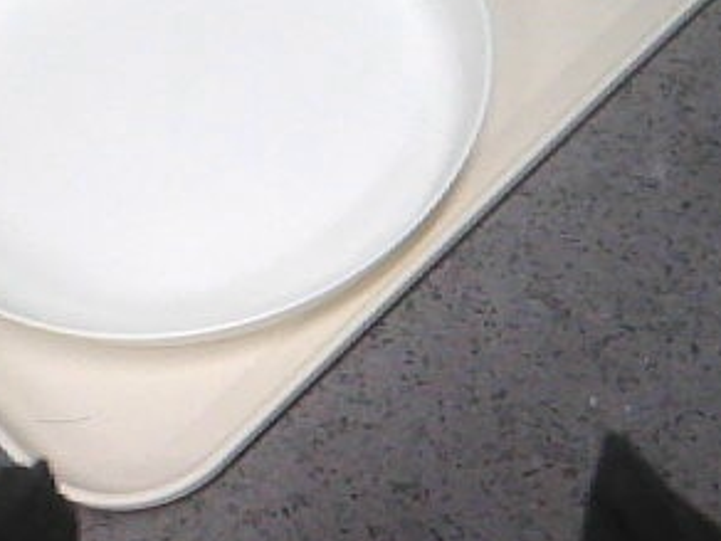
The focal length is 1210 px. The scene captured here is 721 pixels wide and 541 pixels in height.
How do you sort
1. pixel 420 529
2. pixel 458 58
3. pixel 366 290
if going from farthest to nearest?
pixel 458 58
pixel 366 290
pixel 420 529

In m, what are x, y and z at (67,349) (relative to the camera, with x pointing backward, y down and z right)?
(-0.321, 0.021, -0.078)

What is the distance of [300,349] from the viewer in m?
0.317

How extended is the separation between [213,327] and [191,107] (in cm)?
8.3

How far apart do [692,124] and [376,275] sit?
0.103m

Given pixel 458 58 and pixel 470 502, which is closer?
pixel 470 502

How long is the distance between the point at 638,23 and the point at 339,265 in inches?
4.84

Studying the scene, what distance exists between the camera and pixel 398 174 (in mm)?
341

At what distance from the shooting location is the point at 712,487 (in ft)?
0.972

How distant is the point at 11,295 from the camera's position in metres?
0.325

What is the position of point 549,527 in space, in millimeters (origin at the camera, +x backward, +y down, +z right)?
(-293, 62, 45)

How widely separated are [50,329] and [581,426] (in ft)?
0.466

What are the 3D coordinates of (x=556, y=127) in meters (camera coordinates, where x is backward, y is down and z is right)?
(-0.345, -0.041, 0.056)

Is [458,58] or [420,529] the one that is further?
[458,58]

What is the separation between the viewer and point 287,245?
332mm

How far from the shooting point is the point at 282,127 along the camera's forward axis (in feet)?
1.162

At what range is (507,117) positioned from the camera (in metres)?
0.353

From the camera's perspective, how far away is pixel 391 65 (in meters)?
0.363

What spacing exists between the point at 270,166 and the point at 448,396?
0.283ft

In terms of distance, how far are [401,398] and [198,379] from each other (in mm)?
53

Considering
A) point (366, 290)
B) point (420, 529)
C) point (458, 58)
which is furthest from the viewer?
point (458, 58)

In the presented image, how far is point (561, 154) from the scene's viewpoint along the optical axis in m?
0.348

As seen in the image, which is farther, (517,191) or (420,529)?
(517,191)
